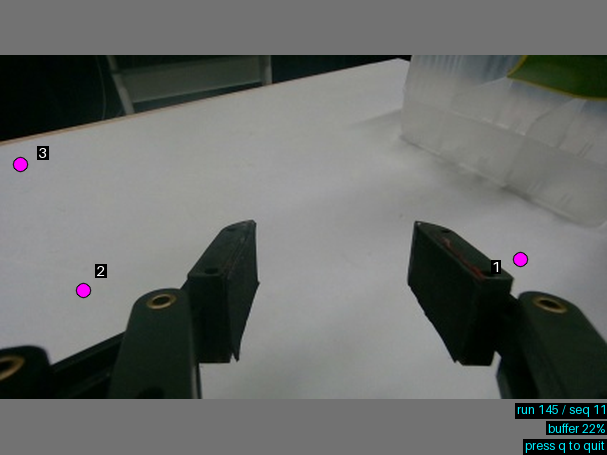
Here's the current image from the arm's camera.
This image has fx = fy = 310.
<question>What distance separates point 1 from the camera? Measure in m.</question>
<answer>0.230 meters</answer>
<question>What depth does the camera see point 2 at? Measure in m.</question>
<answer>0.198 meters</answer>
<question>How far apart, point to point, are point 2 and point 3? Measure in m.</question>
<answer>0.199 meters</answer>
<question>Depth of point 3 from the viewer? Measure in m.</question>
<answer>0.302 meters</answer>
